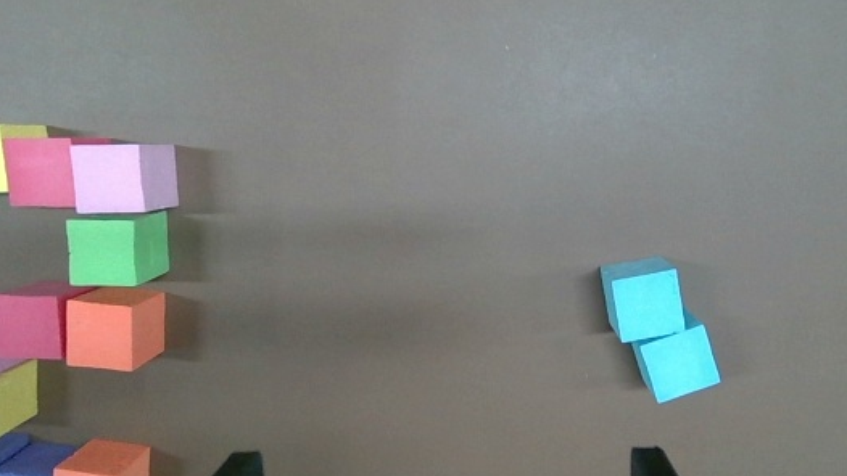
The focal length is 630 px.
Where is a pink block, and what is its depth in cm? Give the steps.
Position in the image: (119, 179)
Edges: (122, 145), (127, 213)
Size in pixels = √((127 − 122)² + (213 − 145)²) = 68 px
Real size ≈ 5.8 cm
Depth = focal length × real size ÷ size in pixels = 630 × 5.8 ÷ 68 = 53.7 cm
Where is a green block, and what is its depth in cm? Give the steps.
Position in the image: (119, 251)
Edges: (116, 216), (121, 285)
Size in pixels = √((121 − 116)² + (285 − 216)²) = 69 px
Real size ≈ 6.1 cm
Depth = focal length × real size ÷ size in pixels = 630 × 6.1 ÷ 69 = 55.7 cm
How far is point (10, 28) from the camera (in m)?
0.573
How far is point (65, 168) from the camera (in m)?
0.532
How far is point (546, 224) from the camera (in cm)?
60.1
